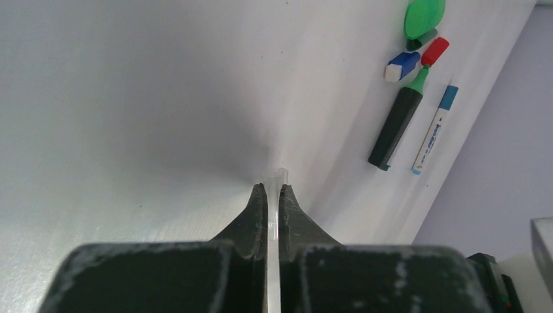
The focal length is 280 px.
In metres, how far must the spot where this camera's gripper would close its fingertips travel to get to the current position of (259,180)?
0.012

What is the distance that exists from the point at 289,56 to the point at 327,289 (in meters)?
0.121

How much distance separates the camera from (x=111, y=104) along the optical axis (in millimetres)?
87

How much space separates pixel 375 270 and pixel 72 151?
0.092 m

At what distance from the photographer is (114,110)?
0.088m

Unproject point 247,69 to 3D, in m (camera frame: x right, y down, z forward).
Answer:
(-0.013, -0.038, 0.119)

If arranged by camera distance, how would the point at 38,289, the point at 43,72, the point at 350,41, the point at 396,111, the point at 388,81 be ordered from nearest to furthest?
1. the point at 43,72
2. the point at 38,289
3. the point at 350,41
4. the point at 388,81
5. the point at 396,111

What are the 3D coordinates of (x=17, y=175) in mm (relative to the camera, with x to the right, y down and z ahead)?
(-73, 5, 77)

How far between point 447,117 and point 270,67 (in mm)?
391

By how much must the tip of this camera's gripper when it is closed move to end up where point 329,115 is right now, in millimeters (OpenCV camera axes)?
(35, -45, 31)

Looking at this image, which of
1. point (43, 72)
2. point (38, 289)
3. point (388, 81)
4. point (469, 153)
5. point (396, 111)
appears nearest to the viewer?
point (43, 72)

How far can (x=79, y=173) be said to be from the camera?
8.8 cm

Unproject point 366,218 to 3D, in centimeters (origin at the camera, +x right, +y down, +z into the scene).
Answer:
(10.4, 7.1, 32.6)

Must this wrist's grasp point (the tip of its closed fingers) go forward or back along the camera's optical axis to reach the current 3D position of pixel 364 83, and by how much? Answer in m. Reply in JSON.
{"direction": "forward", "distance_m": 0.047}

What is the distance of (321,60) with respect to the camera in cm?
15.3

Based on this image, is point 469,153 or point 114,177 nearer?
point 114,177

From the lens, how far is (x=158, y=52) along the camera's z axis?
91mm

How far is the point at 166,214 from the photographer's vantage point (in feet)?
0.390

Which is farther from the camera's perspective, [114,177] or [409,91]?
[409,91]

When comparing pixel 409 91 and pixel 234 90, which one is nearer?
pixel 234 90

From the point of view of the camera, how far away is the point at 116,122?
9.0 cm

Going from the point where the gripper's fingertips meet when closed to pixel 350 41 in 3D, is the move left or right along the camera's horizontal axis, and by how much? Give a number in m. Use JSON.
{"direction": "right", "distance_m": 0.044}

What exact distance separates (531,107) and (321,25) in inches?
27.78

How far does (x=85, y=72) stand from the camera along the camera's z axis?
0.079 metres

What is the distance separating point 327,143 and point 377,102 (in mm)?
65

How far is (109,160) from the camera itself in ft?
0.306
